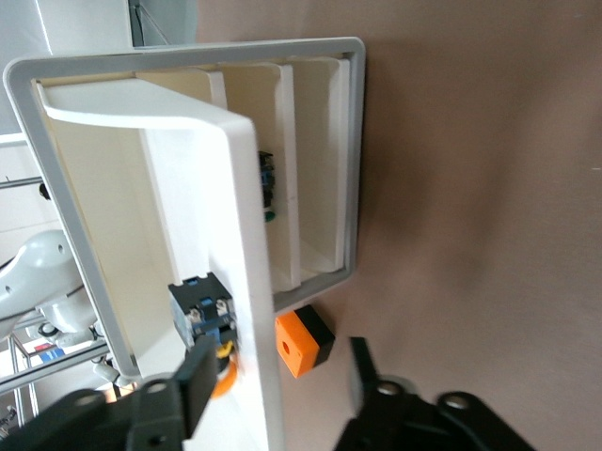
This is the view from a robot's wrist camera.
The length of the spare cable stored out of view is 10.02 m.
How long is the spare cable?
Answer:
The spare cable is 10.02 m long.
What is the range offset of the orange cube box at pixel <303, 342> behind the point at <519, 84>?
Answer:
12.1 inches
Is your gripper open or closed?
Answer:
My gripper is open.
which is nearer, the point at <77, 192> or the point at <278, 395>
Answer:
the point at <278, 395>
What's the depth to the point at <519, 409>?
Answer:
12.7 inches
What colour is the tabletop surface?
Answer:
Brown
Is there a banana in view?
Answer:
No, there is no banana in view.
Work out how far the open drawer at pixel <249, 235> is from the camera's viewpoint.
Answer:
6.7 inches
